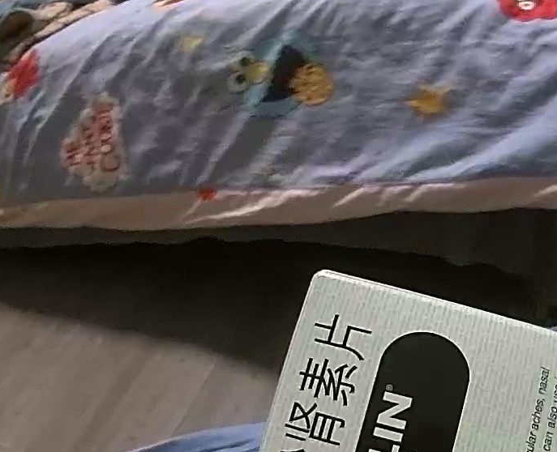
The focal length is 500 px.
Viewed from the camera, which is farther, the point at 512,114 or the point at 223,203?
the point at 223,203

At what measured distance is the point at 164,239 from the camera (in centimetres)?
83.0

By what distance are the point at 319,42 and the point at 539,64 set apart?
0.884 feet

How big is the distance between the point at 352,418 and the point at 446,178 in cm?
45.2

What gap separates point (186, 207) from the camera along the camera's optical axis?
723 millimetres

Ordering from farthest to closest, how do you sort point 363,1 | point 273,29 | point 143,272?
point 143,272 > point 273,29 > point 363,1

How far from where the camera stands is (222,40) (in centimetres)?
67.1

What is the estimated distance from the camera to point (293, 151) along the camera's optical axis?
0.632 metres

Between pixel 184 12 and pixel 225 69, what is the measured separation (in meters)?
0.148

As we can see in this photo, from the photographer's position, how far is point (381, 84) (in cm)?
57.1

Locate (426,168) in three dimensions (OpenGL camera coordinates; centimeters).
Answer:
(15.7, 6.6, -52.7)

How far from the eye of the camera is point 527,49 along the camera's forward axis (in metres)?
0.473

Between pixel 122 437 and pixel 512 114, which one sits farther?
pixel 122 437

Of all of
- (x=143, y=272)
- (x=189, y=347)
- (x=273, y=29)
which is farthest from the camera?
(x=143, y=272)

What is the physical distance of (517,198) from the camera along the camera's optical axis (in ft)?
1.506

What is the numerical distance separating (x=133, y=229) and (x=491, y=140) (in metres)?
0.569

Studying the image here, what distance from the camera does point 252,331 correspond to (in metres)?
0.792

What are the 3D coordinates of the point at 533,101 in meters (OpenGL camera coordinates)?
(0.250, 0.141, -0.461)

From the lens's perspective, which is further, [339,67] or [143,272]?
[143,272]

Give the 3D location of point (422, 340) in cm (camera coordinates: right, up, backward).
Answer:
(3.0, -2.4, -9.9)

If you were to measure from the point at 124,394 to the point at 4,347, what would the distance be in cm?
35.6

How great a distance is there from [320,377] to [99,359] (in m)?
0.786

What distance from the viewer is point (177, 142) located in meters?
0.714
